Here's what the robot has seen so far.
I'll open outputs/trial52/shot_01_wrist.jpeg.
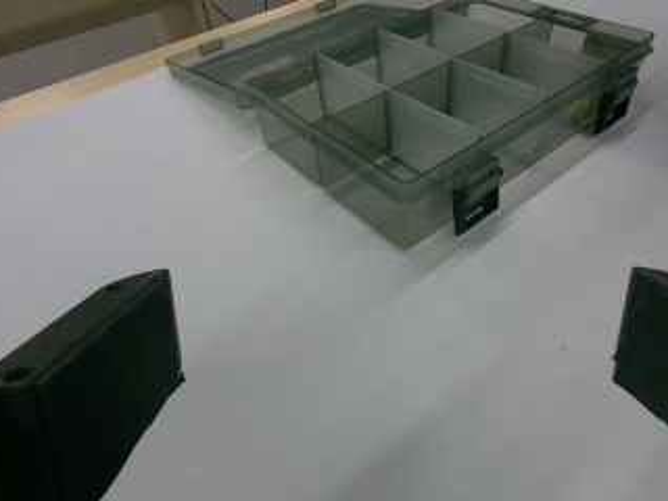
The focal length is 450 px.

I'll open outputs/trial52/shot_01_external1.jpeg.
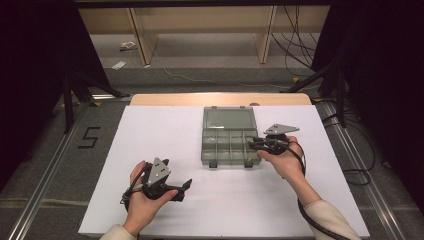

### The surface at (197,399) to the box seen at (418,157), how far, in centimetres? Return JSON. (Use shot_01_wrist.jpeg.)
{"result_cm": 15.6}

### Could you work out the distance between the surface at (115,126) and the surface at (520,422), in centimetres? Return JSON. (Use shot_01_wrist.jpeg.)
{"result_cm": 30.8}

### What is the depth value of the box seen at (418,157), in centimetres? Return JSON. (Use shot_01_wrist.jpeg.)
{"result_cm": 23.7}

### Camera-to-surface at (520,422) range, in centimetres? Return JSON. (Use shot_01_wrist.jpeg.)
{"result_cm": 15.3}

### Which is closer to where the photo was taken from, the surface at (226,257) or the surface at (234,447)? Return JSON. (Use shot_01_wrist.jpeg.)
{"result": "surface at (234,447)"}

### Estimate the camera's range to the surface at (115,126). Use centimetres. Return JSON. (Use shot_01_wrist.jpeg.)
{"result_cm": 32.0}

